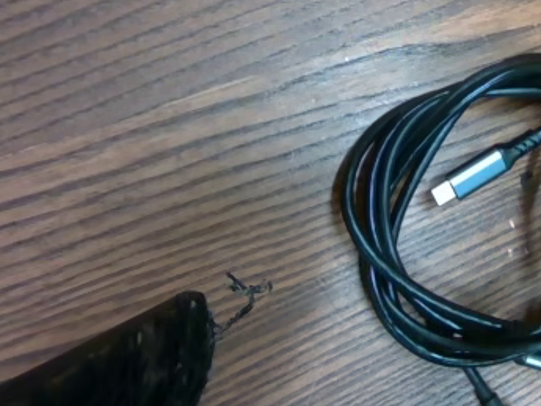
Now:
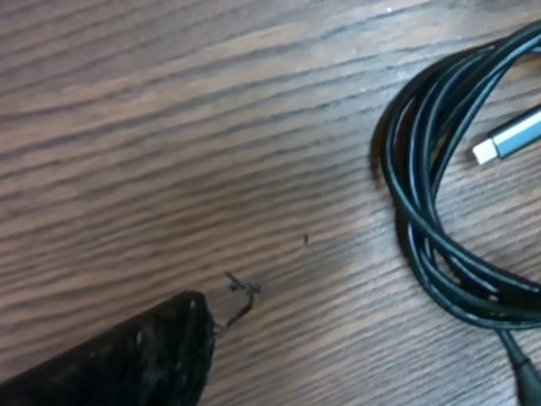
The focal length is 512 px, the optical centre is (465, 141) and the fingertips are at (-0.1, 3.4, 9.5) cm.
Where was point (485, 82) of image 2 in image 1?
[440, 127]
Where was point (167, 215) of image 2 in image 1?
[130, 270]
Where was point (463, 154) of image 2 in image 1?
[423, 195]
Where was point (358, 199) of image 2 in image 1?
[321, 244]
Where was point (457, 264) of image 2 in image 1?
[420, 304]
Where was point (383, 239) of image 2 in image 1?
[347, 282]
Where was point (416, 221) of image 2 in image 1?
[378, 265]
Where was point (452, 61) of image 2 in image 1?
[409, 107]
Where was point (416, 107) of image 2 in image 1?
[374, 153]
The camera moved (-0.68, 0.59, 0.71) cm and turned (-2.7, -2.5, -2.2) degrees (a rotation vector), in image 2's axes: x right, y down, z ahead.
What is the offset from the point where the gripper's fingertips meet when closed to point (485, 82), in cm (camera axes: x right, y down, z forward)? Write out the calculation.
In image 1: (440, 127)
Lens distortion: small
Corrected for the turn = (440, 127) rotated by (2.7, 2.5, 2.2) degrees = (463, 102)
Shift in x = 463 - 485 = -22 px
Pixels from centre = 463 - 465 = -2 px
Depth = (focal length * move right - pixels from centre * move ahead) / shift = (512 * (-0.68) - (-2) * 0.71) / (-22) = (-348.16 - (-1.42)) / (-22) = -346.74 / (-22) = 15.8 cm
Right of the camera = (x - centre x) * depth / focal length = (485 - 465) * 15.8 / 512 = 0.6 cm
Down from the camera = (y - centre y) * depth / focal length = (82 - 141) * 15.8 / 512 = -1.8 cm
Offset = (right, down, depth) - fingertips = (0.6, -1.8, 15.8) - (-0.1, 3.4, 9.5) = (0.7, -5.2, 6.3) cm
Between the fingers? no
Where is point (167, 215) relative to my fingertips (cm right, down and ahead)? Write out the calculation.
In image 1: (130, 270)
Lens distortion: small
Corrected for the turn = (130, 270) rotated by (2.7, 2.5, 2.2) degrees = (160, 230)
Shift in y = 230 - 215 = 15 px
Pixels from centre = 230 - 141 = 89 px
Depth = (focal length * move down - pixels from centre * move ahead) / shift = (512 * 0.59 - 89 * 0.71) / 15 = (302.08 - 63.19) / 15 = 238.89 / 15 = 15.9 cm
Right of the camera = (x - centre x) * depth / focal length = (167 - 465) * 15.9 / 512 = -9.3 cm
Down from the camera = (y - centre y) * depth / focal length = (215 - 141) * 15.9 / 512 = 2.3 cm
Offset = (right, down, depth) - fingertips = (-9.3, 2.3, 15.9) - (-0.1, 3.4, 9.5) = (-9.2, -1.1, 6.4) cm
Between the fingers? no
